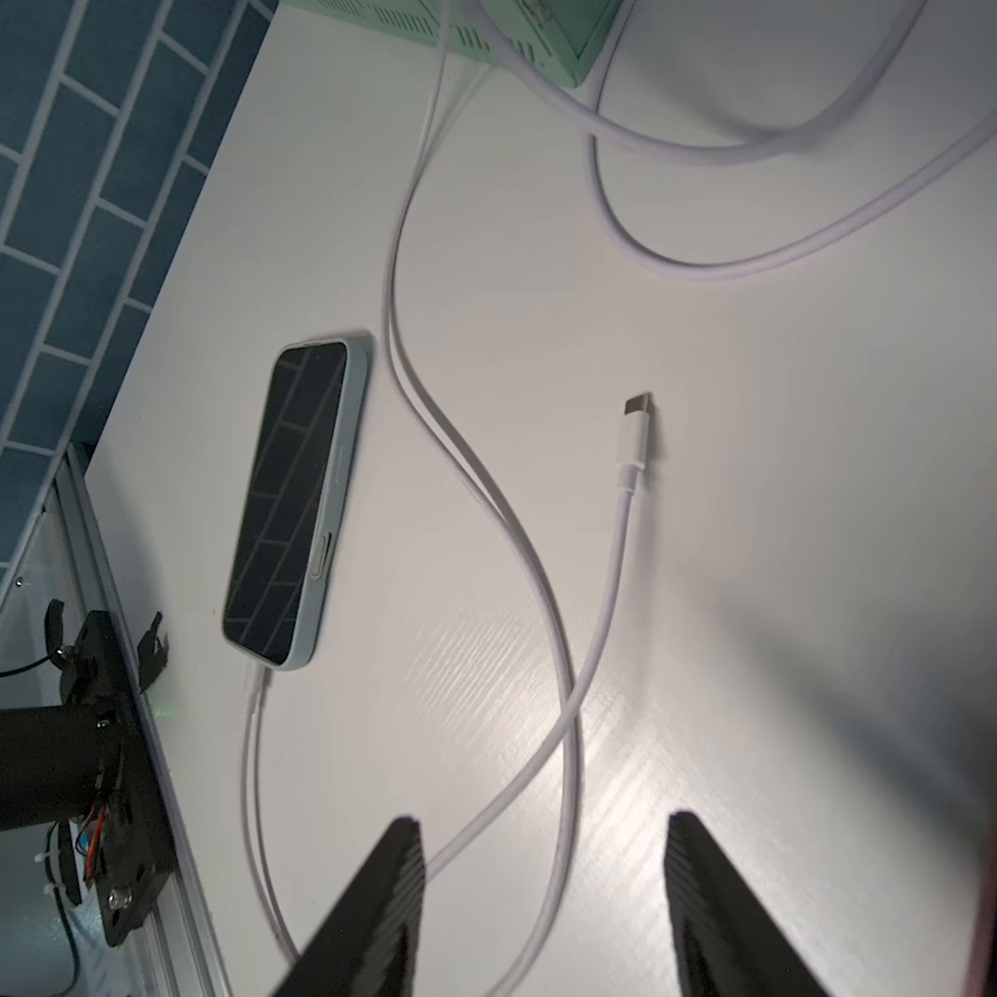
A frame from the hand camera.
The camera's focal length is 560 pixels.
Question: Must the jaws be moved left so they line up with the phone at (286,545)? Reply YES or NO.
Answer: YES

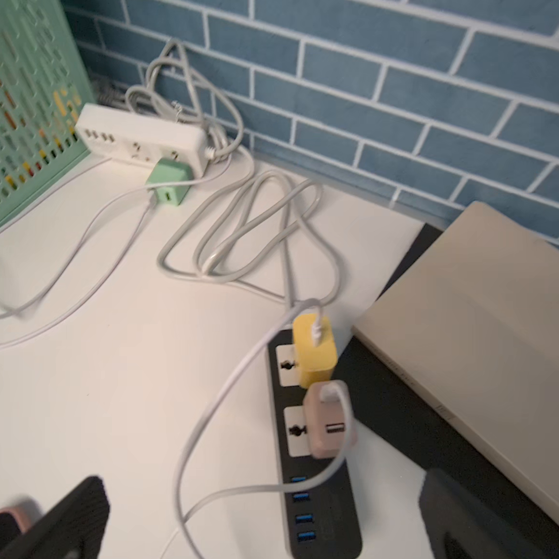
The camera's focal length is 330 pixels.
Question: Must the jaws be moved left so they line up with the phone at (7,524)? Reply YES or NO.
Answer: YES

